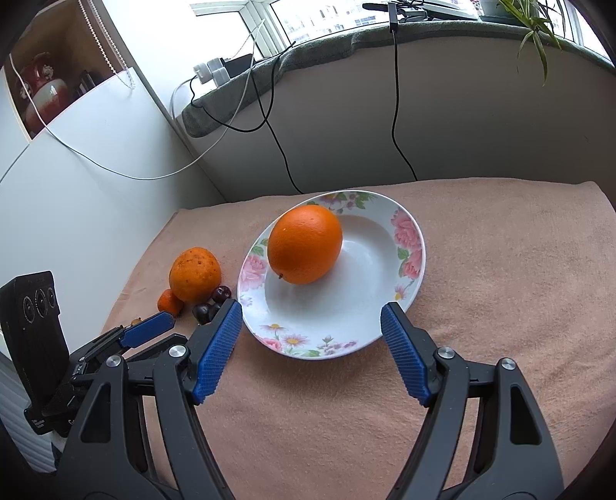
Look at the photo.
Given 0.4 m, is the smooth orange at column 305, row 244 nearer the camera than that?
Yes
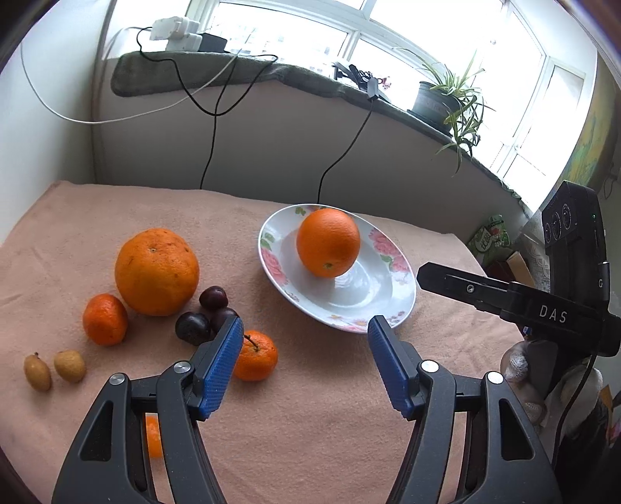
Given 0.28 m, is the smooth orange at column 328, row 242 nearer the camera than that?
Yes
